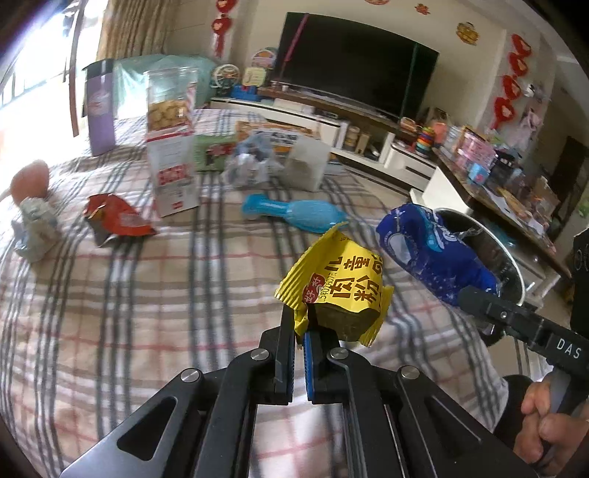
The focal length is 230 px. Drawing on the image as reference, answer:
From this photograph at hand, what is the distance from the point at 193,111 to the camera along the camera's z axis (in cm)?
31.2

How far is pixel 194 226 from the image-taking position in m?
0.202

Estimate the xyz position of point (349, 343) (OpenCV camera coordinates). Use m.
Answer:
(0.036, 0.065, 0.148)

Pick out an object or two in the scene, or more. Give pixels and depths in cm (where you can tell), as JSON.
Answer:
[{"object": "red-and-white carton", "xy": [172, 176], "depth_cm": 18.1}, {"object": "checked tablecloth", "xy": [147, 294], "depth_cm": 14.4}, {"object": "purple tumbler", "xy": [99, 110]}, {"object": "crumpled paper ball", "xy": [35, 228]}, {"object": "cookie jar", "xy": [168, 103], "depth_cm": 27.0}, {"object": "blue brush", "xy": [294, 213], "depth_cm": 22.3}]

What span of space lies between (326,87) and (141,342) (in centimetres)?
187.5

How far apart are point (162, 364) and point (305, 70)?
191.9cm

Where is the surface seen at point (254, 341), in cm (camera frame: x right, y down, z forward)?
(-3.0, 6.1, 14.4)

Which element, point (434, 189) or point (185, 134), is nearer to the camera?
point (185, 134)

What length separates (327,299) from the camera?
96mm

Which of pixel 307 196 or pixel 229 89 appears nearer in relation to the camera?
pixel 307 196

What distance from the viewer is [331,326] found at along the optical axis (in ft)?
0.338

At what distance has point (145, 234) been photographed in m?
0.176

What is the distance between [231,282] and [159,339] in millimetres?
72

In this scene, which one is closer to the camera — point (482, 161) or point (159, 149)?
point (159, 149)

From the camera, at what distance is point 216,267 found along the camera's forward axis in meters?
0.177

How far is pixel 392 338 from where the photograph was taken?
158mm

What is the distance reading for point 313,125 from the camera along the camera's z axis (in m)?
1.487

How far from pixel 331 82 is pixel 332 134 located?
0.441 m
